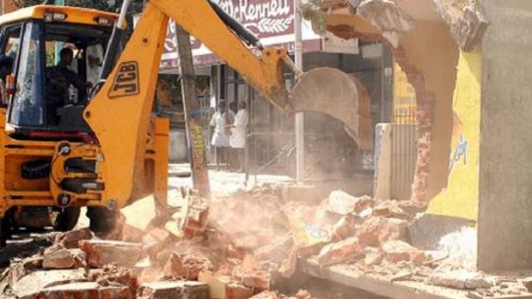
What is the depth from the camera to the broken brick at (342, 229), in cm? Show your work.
Opposite edges: (353, 216), (333, 241)
Actual size across the line of sight ≈ 32.3 cm
Size in the image = sqrt((353 - 333)^2 + (241 - 216)^2) = 32 px
Focal length ≈ 790 px
Distance = focal length * actual size / size in the image = 790 * 32.3 / 32 = 797.4 cm
